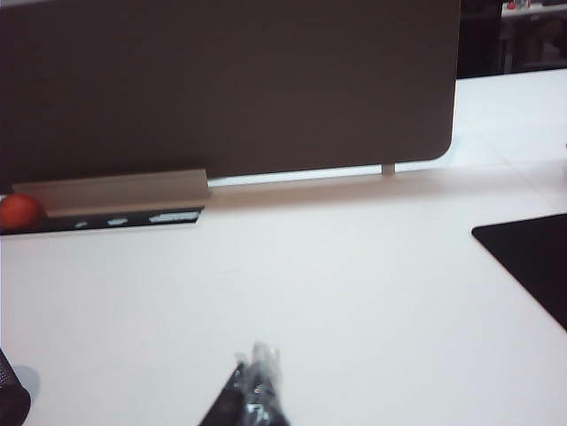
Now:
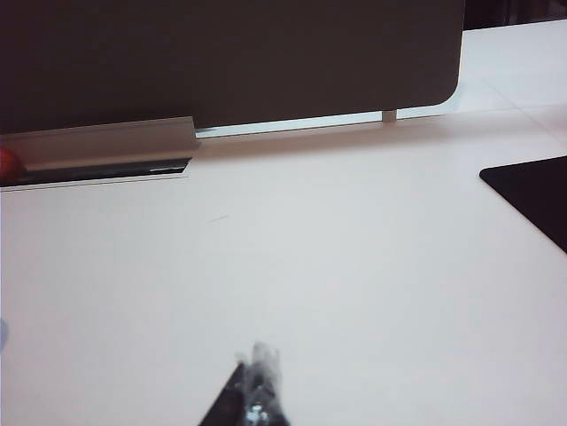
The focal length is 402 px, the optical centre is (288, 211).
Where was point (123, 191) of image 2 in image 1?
[140, 240]
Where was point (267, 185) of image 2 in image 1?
[274, 237]
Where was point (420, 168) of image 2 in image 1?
[417, 223]
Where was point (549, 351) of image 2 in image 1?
[531, 407]
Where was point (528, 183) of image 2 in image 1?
[516, 241]
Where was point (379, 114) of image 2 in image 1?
[379, 167]
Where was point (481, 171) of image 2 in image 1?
[473, 229]
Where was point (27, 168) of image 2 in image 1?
[49, 214]
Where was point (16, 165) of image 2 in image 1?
[38, 211]
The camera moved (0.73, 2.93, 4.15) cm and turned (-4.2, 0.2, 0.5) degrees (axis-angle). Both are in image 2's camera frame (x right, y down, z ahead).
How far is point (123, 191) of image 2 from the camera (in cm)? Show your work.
In image 1: (140, 240)
Lens distortion: small
With the camera's turn undone = (140, 240) rotated by (4.2, -0.2, -0.5) degrees = (139, 212)
Shift in y = 212 - 191 = 21 px
Pixels from centre = 212 - 211 = 1 px
Depth = (focal length · move down - pixels from centre · move ahead) / shift = (402 · 2.93 - 1 · 4.15) / 21 = (1177.86 - 4.15) / 21 = 1173.71 / 21 = 55.9 cm
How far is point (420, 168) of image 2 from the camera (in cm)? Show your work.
In image 1: (417, 223)
Lens distortion: small
With the camera's turn undone = (417, 223) rotated by (4.2, -0.2, -0.5) degrees = (416, 192)
Shift in y = 192 - 168 = 24 px
Pixels from centre = 192 - 211 = -19 px
Depth = (focal length · move down - pixels from centre · move ahead) / shift = (402 · 2.93 - (-19) · 4.15) / 24 = (1177.86 - (-78.85)) / 24 = 1256.71 / 24 = 52.4 cm
